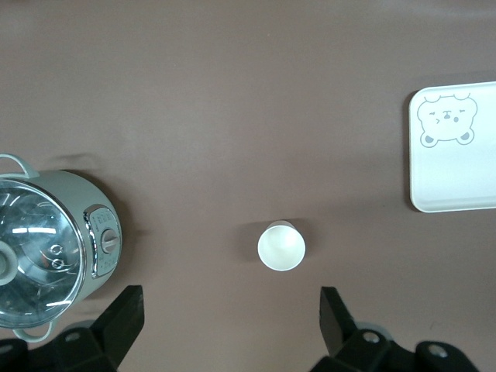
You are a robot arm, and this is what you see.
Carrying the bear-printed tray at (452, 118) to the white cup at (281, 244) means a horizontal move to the left in the frame.
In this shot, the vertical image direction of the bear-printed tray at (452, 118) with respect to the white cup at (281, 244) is up.
